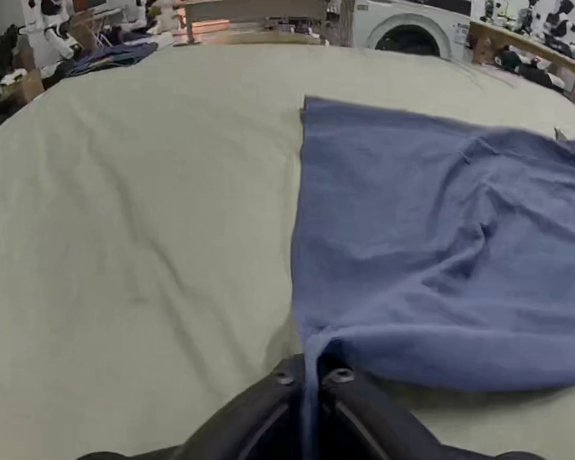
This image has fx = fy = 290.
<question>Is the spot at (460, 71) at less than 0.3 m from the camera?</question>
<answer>No</answer>
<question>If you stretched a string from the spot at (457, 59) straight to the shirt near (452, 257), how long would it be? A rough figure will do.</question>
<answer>Around 1.50 m</answer>
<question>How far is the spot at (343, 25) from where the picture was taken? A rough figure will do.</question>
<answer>Around 1.20 m</answer>
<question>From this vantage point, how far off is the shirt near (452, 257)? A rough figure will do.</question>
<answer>Around 0.22 m</answer>
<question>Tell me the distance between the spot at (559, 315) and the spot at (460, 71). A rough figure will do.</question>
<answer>Around 0.86 m</answer>
